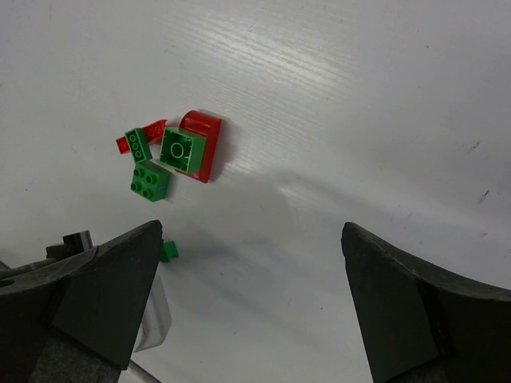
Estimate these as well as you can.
<question>Out of reach or not: with a 0.1 m straight-line reach from the fingertips, is the red lego at (200,123) out of reach? Reply YES or NO.</question>
<answer>YES.</answer>
<question>In this gripper-camera shot, is the small green brick at (137,141) positioned within 0.27 m of the fingertips, measured point to point? Reply YES or NO.</question>
<answer>YES.</answer>
<question>Would the green lego at (181,152) have to move left to line up with the gripper? Reply YES or NO.</question>
<answer>NO.</answer>
<question>If the gripper moves 0.2 m straight forward, do its fingertips overshoot the position level with the green lego at (181,152)? Reply YES or NO.</question>
<answer>YES.</answer>
